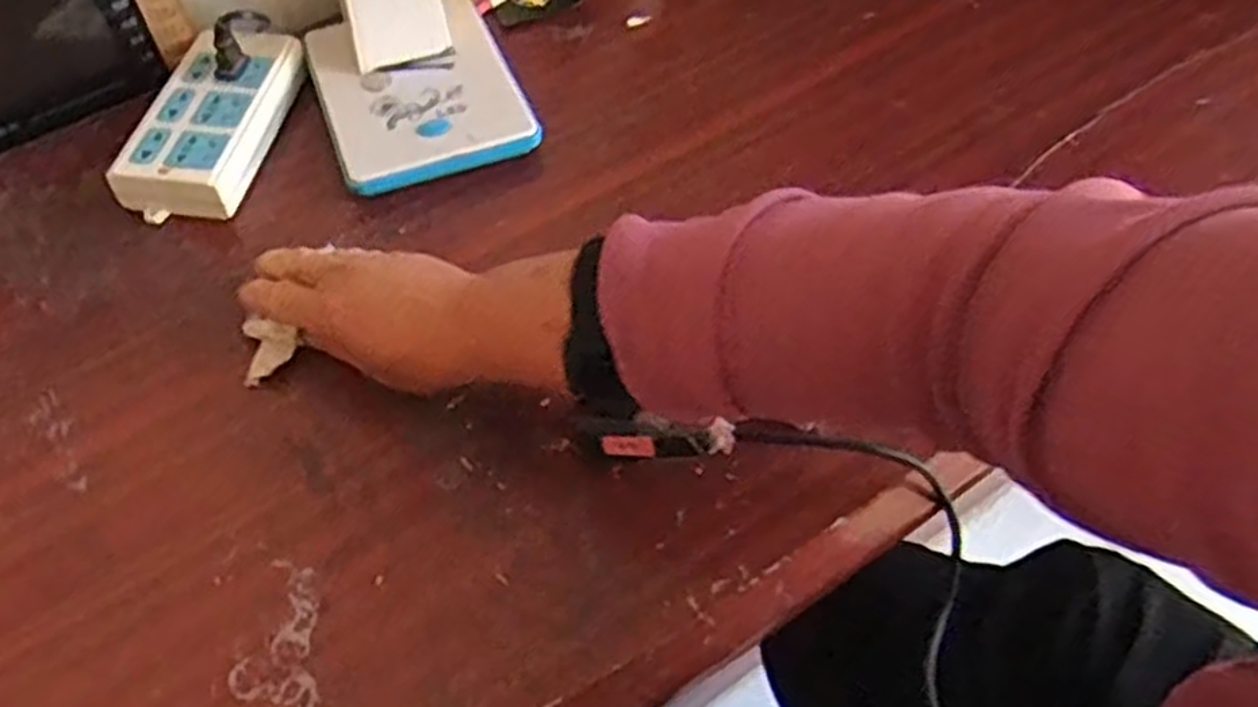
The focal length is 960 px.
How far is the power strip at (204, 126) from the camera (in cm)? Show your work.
Edges: (265, 31), (153, 224)
Physical size ≈ 14.9 cm
Size in the image = √((265 - 153)² + (224 - 31)²) = 223 px
Depth = focal length · physical size / size in the image = 960 · 14.9 / 223 = 64.1 cm
